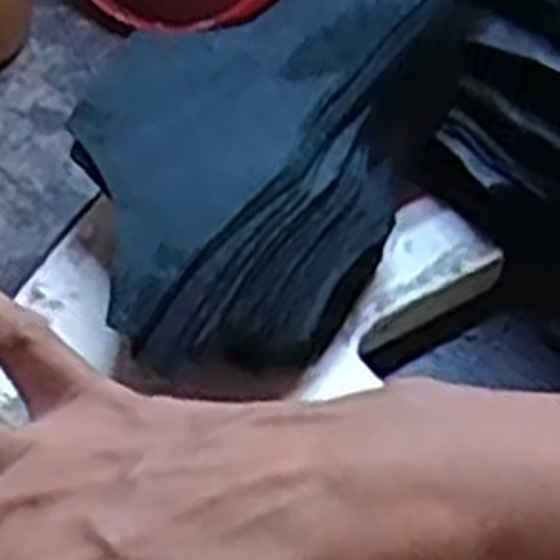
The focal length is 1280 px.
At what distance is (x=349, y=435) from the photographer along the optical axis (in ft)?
0.973

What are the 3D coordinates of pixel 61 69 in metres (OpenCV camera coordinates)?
(-0.091, -0.088, 0.530)

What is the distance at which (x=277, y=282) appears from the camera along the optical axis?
0.375 metres

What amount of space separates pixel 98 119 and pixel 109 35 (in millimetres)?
150

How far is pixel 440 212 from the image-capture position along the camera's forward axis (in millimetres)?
455

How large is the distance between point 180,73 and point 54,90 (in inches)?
4.49

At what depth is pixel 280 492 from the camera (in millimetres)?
283

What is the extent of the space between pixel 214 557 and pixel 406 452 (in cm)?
5.0

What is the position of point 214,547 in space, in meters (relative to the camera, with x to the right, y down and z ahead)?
(-0.014, 0.056, 0.276)

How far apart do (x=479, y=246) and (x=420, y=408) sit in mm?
153

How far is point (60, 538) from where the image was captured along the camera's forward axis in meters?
0.279

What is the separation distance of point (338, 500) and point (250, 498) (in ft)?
0.062

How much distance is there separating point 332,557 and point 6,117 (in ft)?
0.919

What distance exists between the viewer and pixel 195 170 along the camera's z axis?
1.284 ft

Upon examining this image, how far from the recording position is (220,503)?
0.283 meters

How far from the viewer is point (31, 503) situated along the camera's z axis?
0.290 m

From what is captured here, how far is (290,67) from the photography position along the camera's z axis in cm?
41.3

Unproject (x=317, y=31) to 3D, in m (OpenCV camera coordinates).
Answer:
(0.012, -0.082, 0.421)
